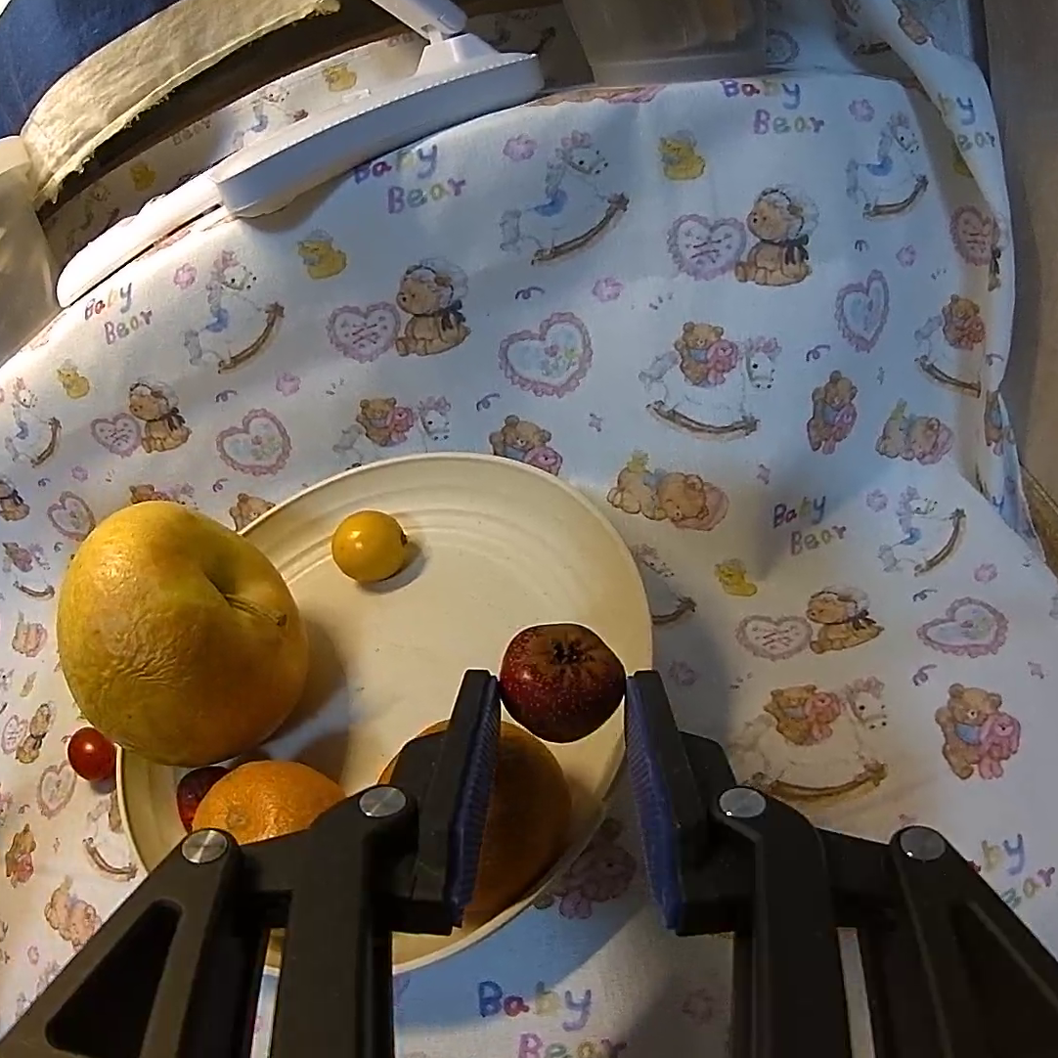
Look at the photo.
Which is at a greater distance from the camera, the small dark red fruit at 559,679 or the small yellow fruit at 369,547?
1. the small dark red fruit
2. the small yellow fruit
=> 2. the small yellow fruit
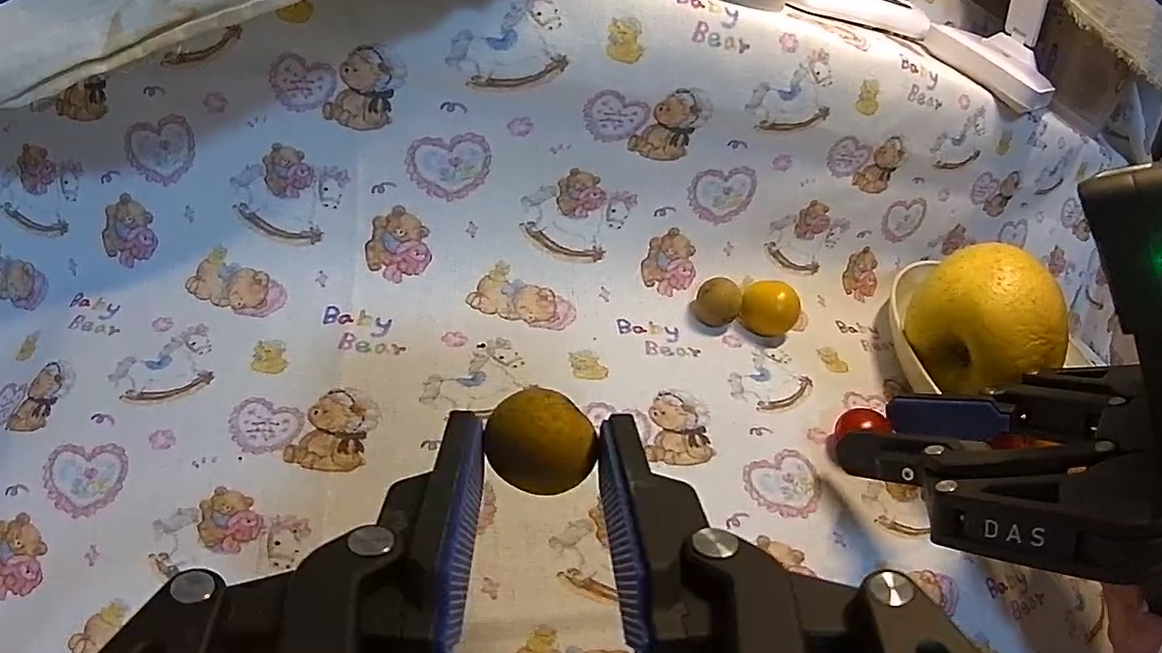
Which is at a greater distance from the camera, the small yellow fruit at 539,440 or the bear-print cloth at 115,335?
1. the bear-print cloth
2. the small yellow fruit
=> 1. the bear-print cloth
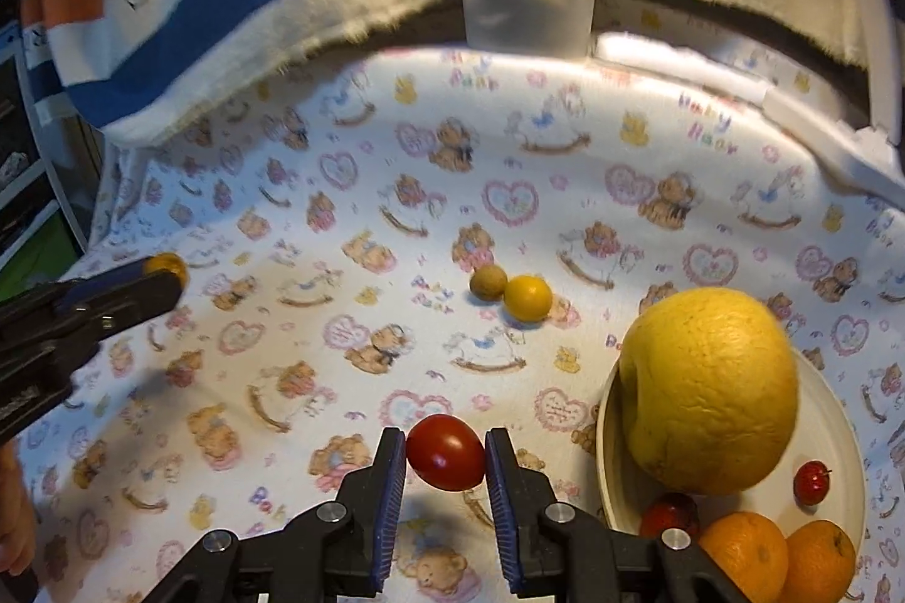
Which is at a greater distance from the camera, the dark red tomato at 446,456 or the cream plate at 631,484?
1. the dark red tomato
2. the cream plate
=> 2. the cream plate
